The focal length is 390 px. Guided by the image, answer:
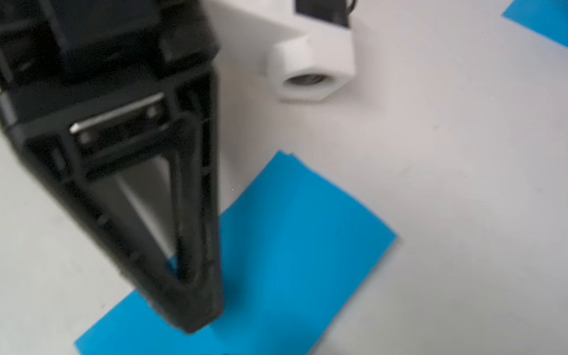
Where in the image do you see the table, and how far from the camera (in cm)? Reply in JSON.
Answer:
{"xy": [498, 230], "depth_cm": 18.7}

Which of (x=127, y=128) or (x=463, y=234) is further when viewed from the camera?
(x=463, y=234)

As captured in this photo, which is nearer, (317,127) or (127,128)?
(127,128)

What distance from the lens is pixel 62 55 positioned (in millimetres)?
91

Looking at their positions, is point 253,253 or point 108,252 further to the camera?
point 253,253

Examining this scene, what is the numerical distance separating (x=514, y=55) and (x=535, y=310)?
13.2 centimetres

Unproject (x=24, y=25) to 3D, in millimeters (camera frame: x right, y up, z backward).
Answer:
(-66, 36, -88)

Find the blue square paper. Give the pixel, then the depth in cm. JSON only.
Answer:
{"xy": [293, 255], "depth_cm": 16.7}

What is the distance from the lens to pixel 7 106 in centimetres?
9.2

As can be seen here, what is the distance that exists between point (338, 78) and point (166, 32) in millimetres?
86

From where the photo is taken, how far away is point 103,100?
0.104 m

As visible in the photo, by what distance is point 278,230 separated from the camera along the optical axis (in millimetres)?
172

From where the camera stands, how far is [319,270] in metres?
0.166

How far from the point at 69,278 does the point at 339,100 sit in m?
0.150

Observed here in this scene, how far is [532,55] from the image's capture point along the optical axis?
24.1 cm

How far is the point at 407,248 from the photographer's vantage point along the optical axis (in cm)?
17.7

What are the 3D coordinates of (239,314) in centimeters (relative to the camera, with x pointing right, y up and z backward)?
(-1.8, -4.8, -15.3)

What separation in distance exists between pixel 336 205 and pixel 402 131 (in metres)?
0.054

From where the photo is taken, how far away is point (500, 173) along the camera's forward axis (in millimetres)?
200
